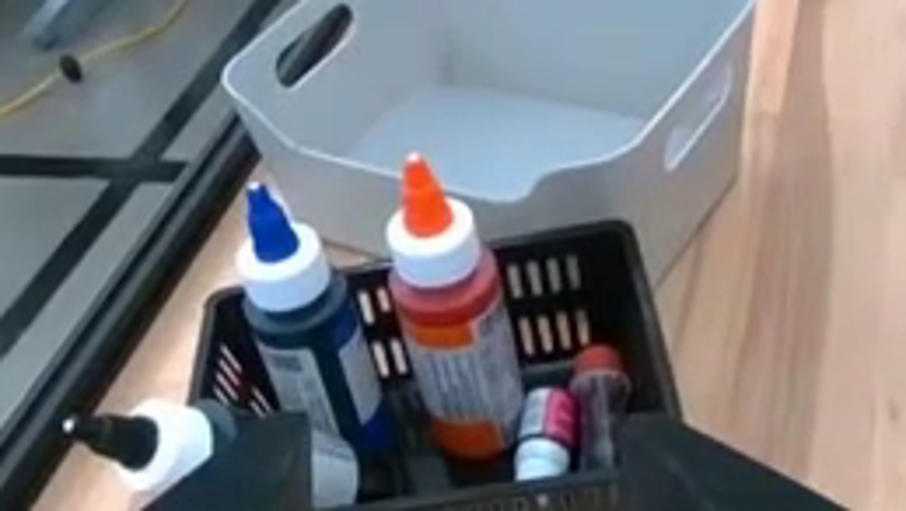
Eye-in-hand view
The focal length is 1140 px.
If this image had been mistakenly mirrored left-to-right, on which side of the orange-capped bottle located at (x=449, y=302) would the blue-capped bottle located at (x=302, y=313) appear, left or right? Right.
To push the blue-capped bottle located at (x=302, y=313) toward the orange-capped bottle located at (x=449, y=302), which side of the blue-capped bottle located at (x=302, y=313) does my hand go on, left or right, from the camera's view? Left.
